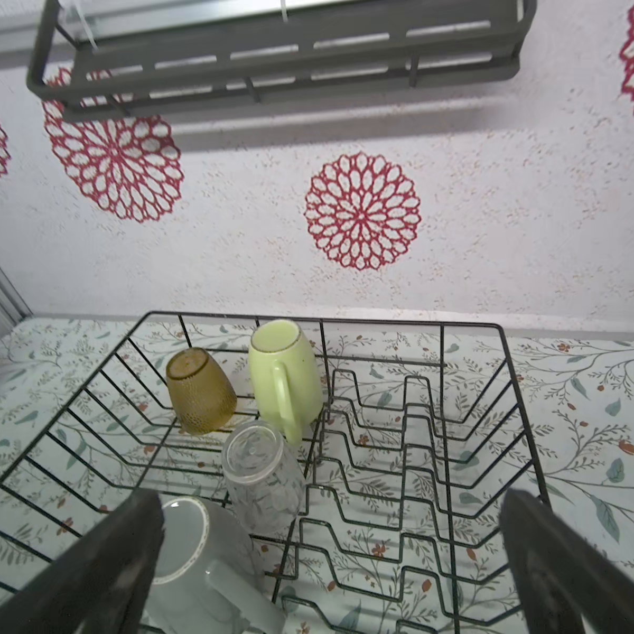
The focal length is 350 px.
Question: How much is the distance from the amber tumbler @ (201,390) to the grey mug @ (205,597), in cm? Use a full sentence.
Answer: Measured point to point, the amber tumbler @ (201,390) and the grey mug @ (205,597) are 20.9 centimetres apart.

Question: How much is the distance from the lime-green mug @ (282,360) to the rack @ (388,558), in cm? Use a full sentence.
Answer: Measured point to point, the lime-green mug @ (282,360) and the rack @ (388,558) are 20.4 centimetres apart.

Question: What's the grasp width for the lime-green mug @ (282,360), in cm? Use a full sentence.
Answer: From the image, the width of the lime-green mug @ (282,360) is estimated at 7.6 centimetres.

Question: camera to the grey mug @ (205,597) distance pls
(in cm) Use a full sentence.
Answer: In this image, the depth of the grey mug @ (205,597) is roughly 24.0 centimetres.

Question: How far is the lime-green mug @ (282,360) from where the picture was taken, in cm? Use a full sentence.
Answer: The lime-green mug @ (282,360) lies at roughly 37.5 centimetres from the camera.

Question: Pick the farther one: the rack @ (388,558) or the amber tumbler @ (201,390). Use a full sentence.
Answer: When the rack @ (388,558) and the amber tumbler @ (201,390) are compared by camera distance, the farther is the amber tumbler.

